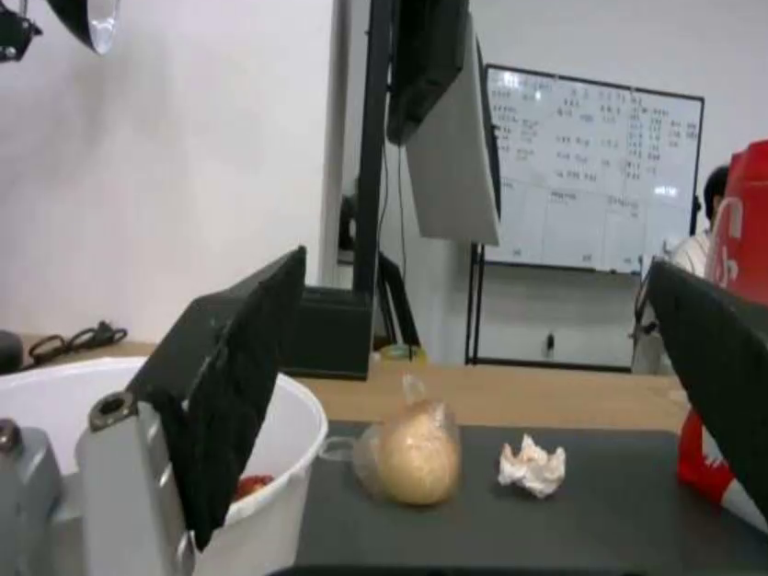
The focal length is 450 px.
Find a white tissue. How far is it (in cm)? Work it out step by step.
Location: (538, 470)
Edge pixels: (524, 487), (539, 446)
Span in pixels = √((539 − 524)² + (487 − 446)²) = 44 px
True span ≈ 4.6 cm
Distance from the camera = focal length × true span / span in pixels = 450 × 4.6 / 44 = 47.0 cm
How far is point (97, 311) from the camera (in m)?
0.75
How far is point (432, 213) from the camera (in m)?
2.11
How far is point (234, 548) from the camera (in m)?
0.21
